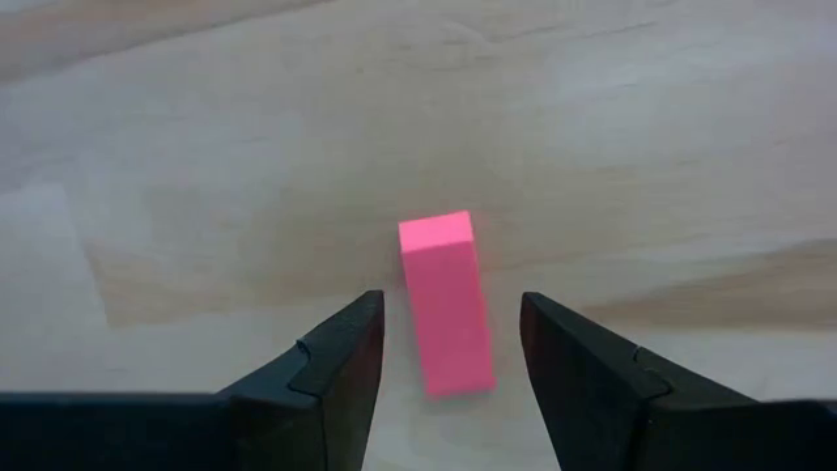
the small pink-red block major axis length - 5 cm
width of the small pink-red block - 2 cm
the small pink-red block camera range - 11 cm
